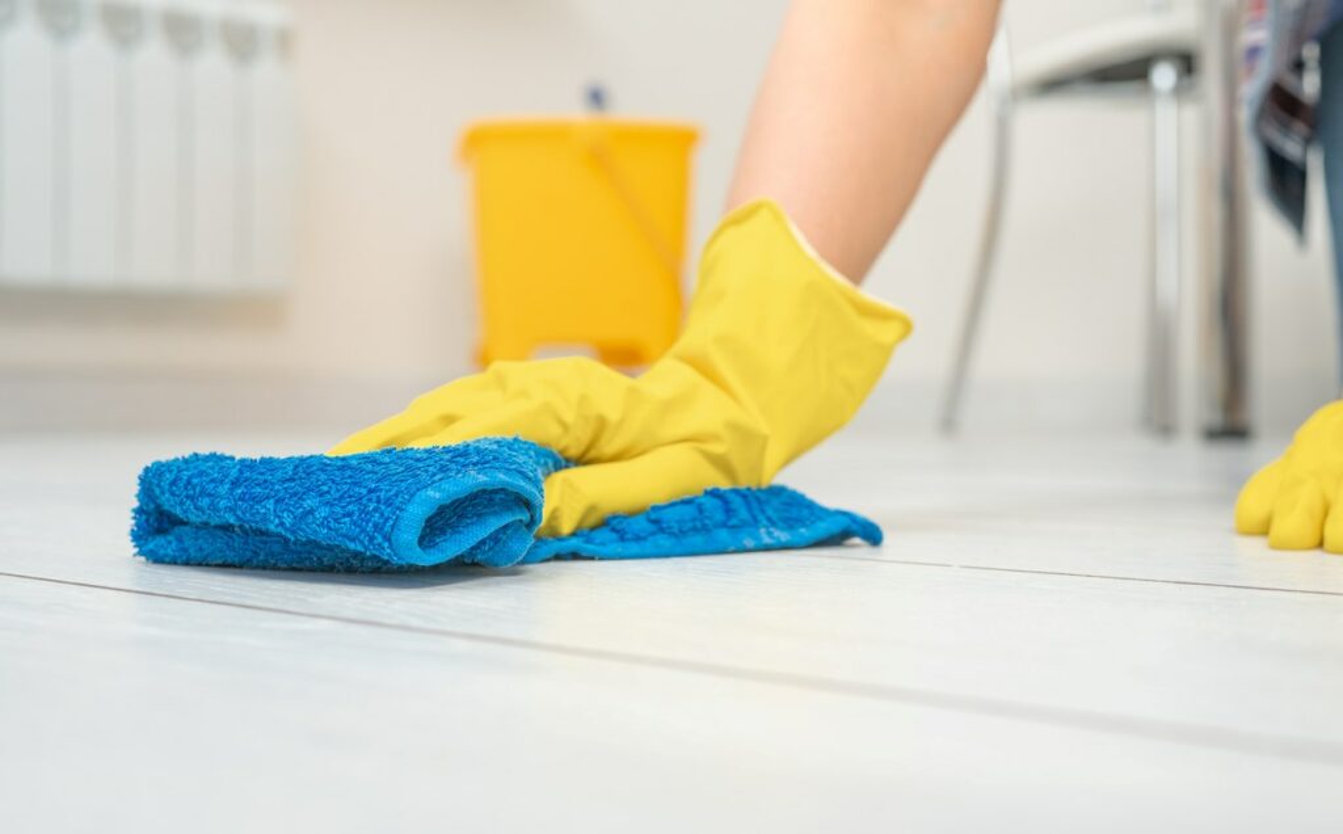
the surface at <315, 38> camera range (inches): 94.0
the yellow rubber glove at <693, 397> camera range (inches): 44.1
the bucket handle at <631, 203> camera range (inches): 89.8
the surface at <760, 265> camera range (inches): 45.1
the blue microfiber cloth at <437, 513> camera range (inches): 39.6
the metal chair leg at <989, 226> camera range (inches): 92.9
